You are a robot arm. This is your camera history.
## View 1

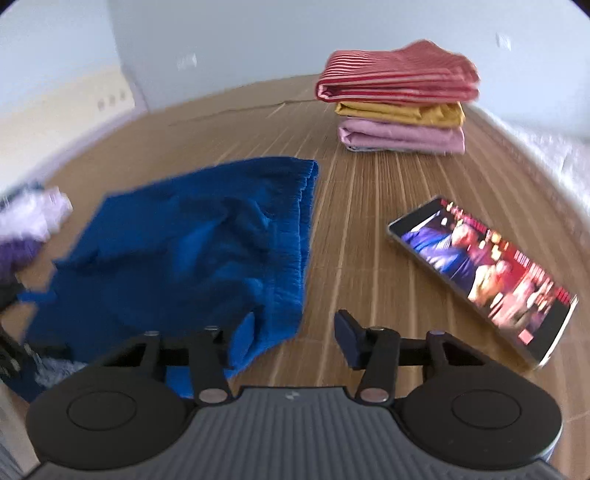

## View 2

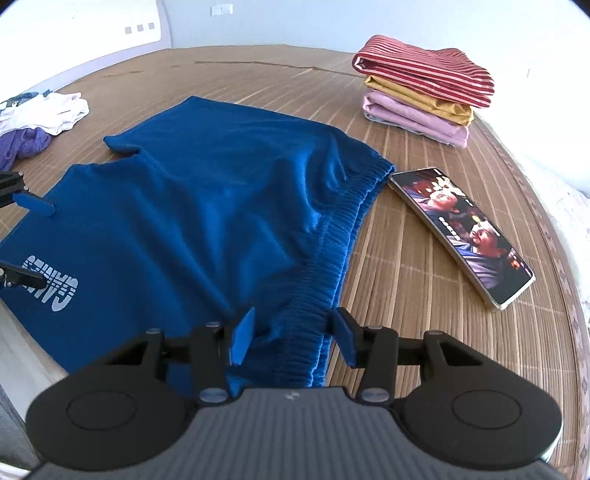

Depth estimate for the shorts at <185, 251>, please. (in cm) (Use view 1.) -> 23.6
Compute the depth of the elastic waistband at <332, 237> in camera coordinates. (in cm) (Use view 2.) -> 19.4
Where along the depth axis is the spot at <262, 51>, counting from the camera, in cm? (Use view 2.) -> 97.4
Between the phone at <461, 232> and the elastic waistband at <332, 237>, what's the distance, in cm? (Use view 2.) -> 11.9
